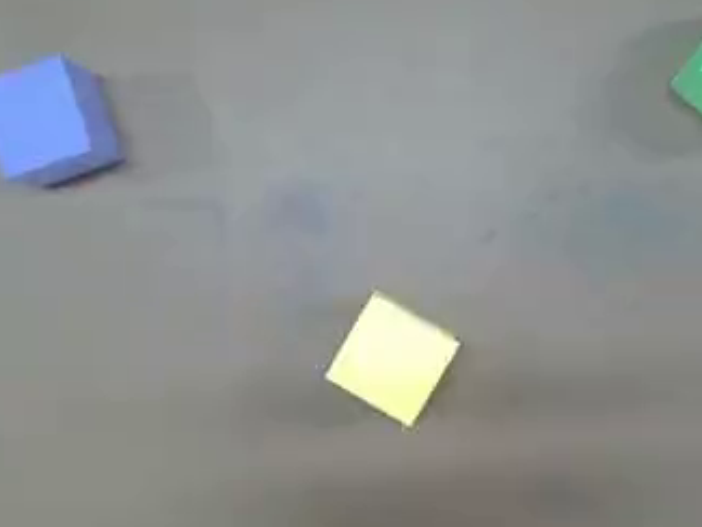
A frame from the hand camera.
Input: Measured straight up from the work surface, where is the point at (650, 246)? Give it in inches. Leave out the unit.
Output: 0.0
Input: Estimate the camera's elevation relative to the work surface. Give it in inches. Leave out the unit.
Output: 22.6
